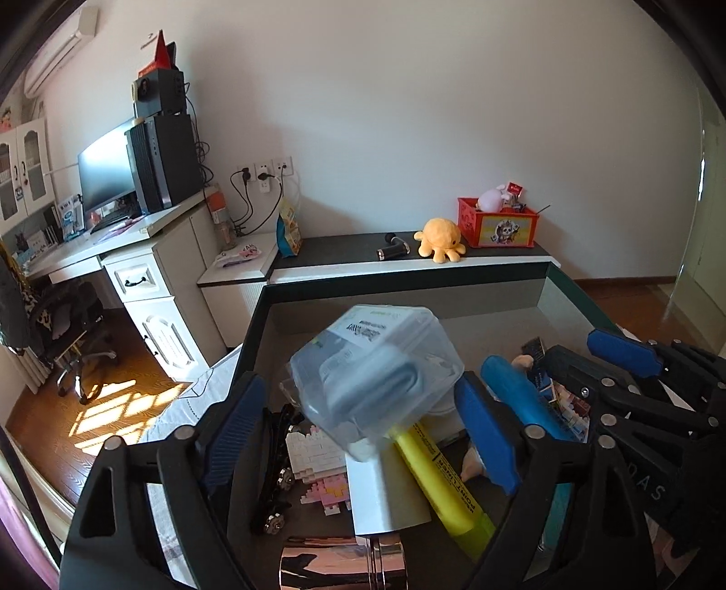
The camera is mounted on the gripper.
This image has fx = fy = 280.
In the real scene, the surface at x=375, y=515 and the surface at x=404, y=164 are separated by 48.0 in, point to point.
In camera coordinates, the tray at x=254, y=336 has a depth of 7.4 in.
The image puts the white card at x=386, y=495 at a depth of 4.0 in.
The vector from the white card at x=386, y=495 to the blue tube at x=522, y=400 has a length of 3.4 in.
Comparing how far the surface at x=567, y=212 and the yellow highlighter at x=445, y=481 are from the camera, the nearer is the yellow highlighter at x=445, y=481.
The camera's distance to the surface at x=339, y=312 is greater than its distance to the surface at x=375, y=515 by 5.8 in.
